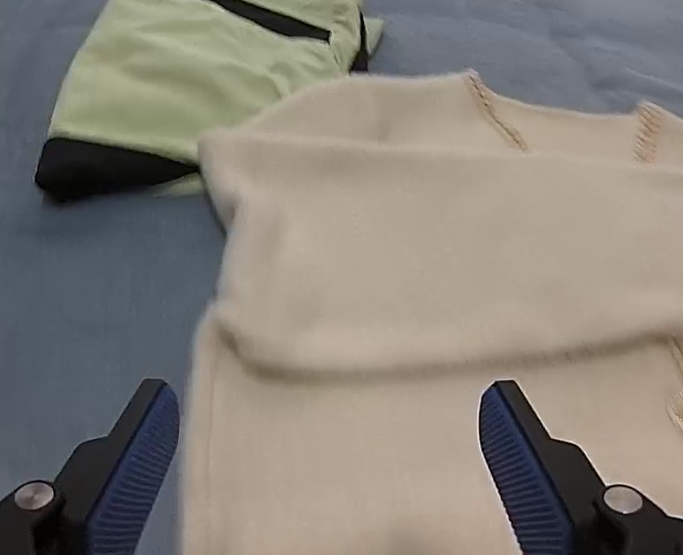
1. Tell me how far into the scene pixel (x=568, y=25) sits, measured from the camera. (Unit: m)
0.573
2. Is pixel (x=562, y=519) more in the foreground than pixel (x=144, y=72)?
yes
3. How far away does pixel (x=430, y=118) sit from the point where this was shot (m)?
0.422
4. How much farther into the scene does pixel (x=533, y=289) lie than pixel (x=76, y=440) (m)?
0.057
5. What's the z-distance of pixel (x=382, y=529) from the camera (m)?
0.222
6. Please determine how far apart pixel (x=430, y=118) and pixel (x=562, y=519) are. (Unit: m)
0.389
